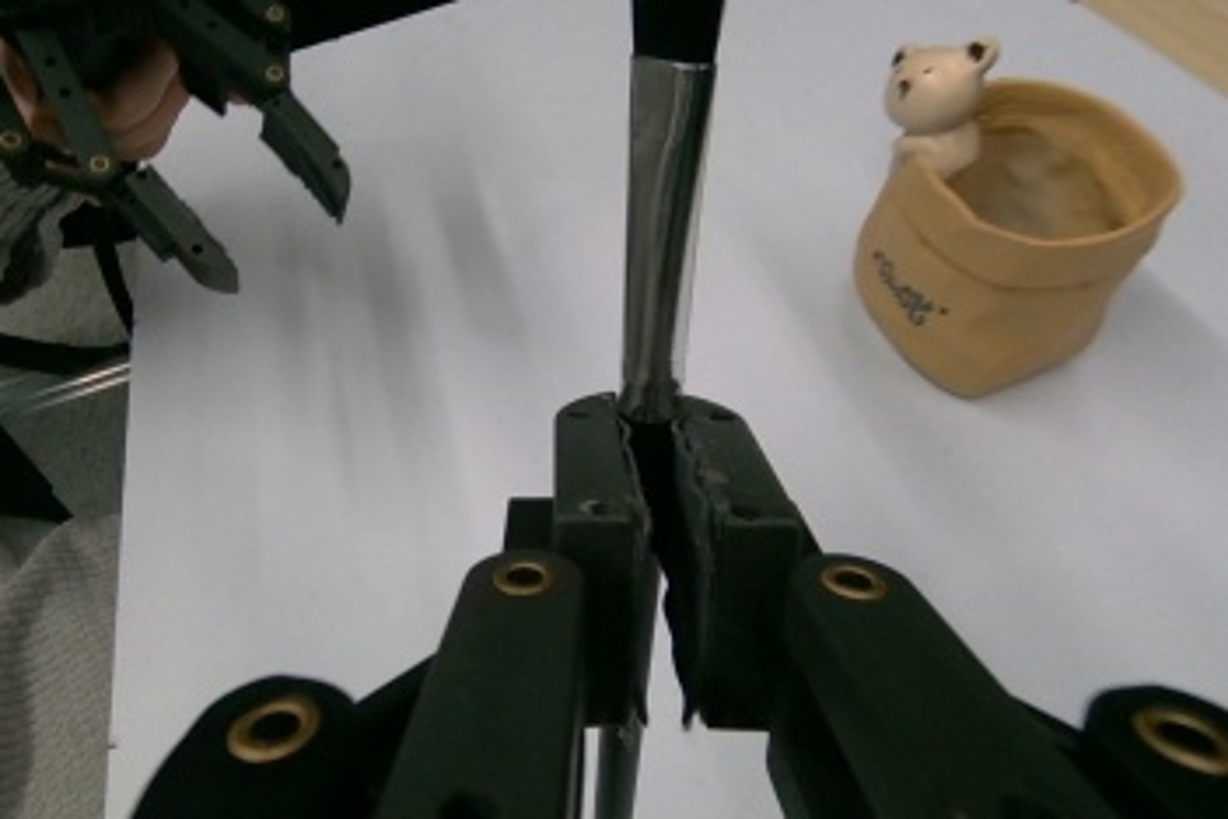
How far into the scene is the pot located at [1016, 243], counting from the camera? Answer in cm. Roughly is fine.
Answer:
21 cm.
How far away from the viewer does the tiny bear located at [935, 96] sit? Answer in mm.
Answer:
219 mm.
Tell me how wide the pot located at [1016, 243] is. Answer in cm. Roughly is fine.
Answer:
8 cm.
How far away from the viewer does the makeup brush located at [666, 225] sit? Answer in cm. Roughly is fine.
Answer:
8 cm.
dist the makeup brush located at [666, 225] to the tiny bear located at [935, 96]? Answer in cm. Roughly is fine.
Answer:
18 cm.
